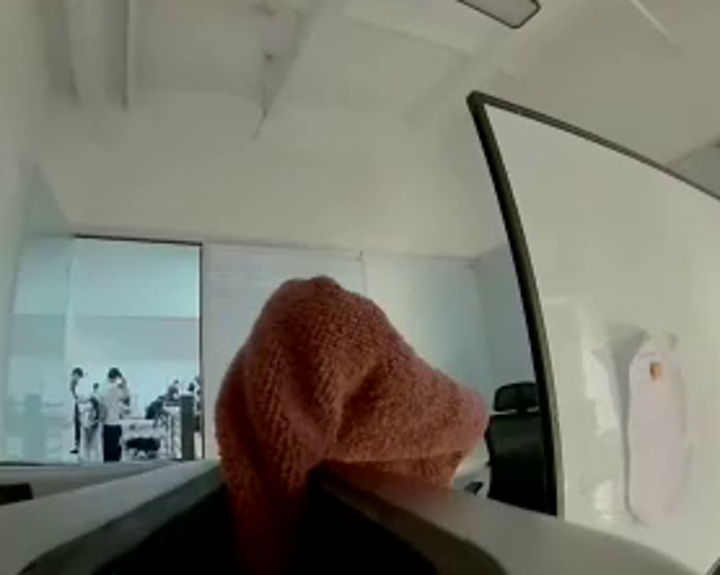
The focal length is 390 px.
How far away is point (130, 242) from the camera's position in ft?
7.625

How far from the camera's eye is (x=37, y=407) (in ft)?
5.082

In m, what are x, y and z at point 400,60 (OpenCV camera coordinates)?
(0.378, -1.792, 2.892)

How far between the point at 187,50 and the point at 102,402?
99.48 inches

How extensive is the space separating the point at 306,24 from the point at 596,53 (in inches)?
83.79

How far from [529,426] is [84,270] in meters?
3.142

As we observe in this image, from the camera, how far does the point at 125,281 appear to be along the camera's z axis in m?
2.334

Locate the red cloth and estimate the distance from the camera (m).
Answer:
(314, 389), 0.094 m

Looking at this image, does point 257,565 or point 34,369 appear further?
point 34,369

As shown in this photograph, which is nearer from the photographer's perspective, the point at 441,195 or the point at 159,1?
the point at 159,1

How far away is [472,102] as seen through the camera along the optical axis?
1.813 feet

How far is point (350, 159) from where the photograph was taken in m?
3.239

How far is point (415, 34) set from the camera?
2.649m

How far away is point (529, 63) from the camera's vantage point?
3.037 meters

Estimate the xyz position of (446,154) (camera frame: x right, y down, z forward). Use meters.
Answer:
(0.910, -1.339, 3.911)

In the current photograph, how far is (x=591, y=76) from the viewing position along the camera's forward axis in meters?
2.593

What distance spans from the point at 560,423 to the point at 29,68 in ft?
9.225

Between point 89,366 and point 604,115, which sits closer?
point 89,366
